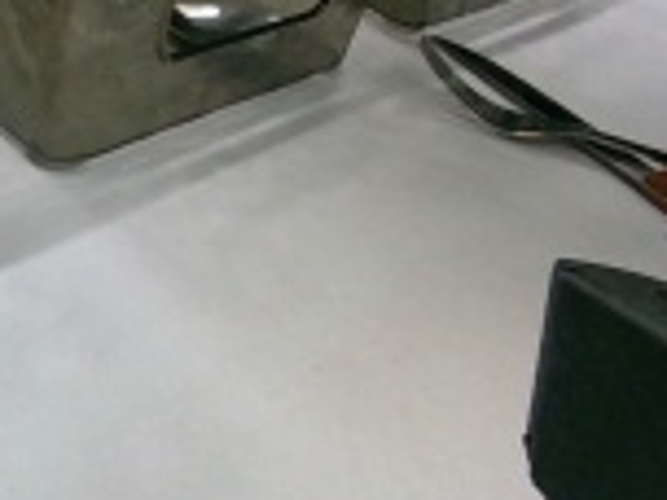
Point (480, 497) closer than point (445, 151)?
Yes
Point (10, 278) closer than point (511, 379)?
Yes
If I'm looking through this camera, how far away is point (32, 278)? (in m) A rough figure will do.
Roughly 0.24 metres
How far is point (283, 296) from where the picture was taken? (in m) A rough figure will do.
Roughly 0.27 metres
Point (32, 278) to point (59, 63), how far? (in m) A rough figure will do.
Roughly 0.06 metres
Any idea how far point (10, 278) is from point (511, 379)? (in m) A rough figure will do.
Roughly 0.14 metres
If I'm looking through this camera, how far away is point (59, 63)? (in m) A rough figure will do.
Roughly 0.25 metres
